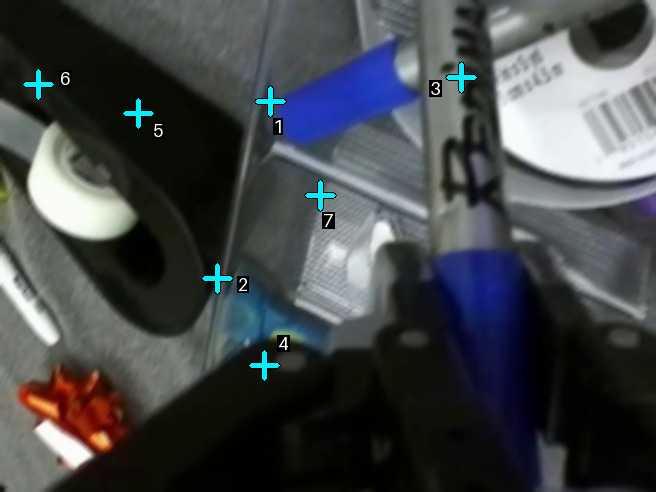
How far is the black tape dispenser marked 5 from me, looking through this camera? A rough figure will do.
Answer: Around 305 mm.
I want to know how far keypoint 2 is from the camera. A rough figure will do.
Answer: Around 297 mm.
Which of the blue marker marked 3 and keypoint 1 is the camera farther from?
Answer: Keypoint 1.
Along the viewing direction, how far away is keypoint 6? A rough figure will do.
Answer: Around 299 mm.
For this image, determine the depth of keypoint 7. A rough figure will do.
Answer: Around 307 mm.
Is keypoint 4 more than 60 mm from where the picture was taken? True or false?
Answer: True.
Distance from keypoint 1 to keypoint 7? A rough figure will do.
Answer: Around 42 mm.
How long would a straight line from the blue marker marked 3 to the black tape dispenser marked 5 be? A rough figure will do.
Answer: Around 163 mm.
